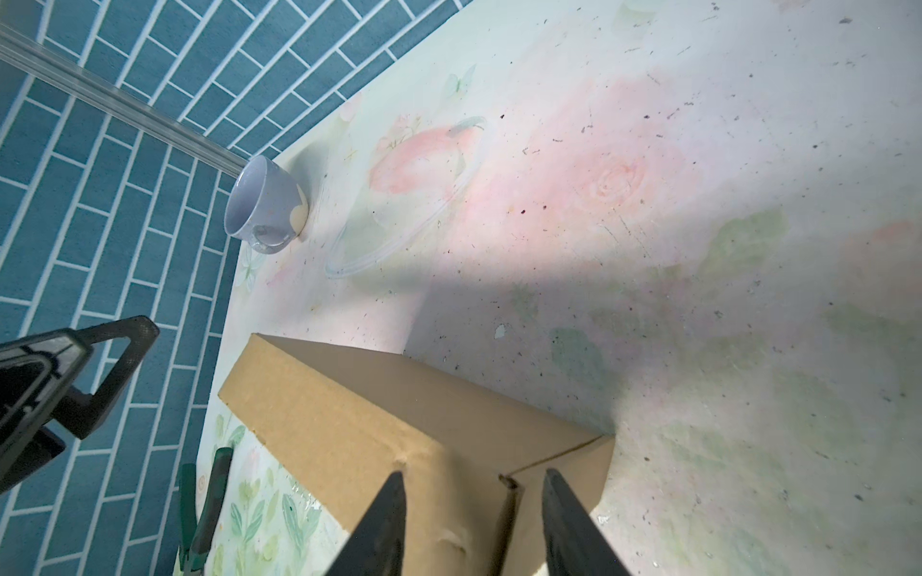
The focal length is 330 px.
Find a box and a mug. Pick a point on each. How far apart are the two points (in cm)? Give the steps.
Box: at (353, 414), depth ≈ 13.8 cm
Mug: at (267, 205), depth ≈ 44.8 cm
Gap across the image ≈ 28.5 cm
Depth gap = 44.8 - 13.8 = 31.0 cm
Straight-line distance = √(gap across the image² + depth gap²) = √(28.5² + 31.0²) = 42.1 cm
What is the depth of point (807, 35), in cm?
20.6
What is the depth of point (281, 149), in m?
0.691
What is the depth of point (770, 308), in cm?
18.4
